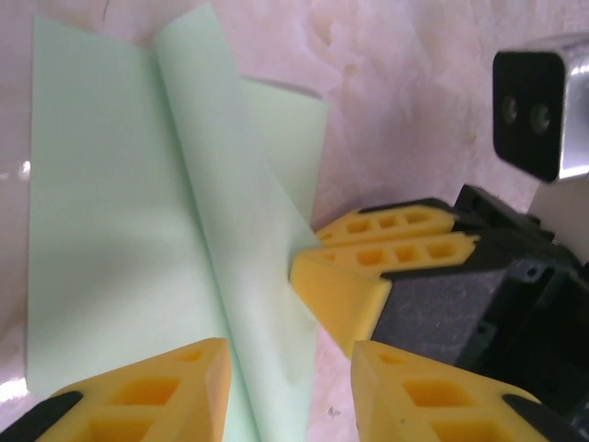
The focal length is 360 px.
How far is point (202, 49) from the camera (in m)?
0.104
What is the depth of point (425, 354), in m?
0.112
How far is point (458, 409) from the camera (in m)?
0.059
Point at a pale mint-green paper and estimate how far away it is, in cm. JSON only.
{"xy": [123, 290], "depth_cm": 10.5}
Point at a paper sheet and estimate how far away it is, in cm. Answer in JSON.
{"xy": [254, 227], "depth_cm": 12.7}
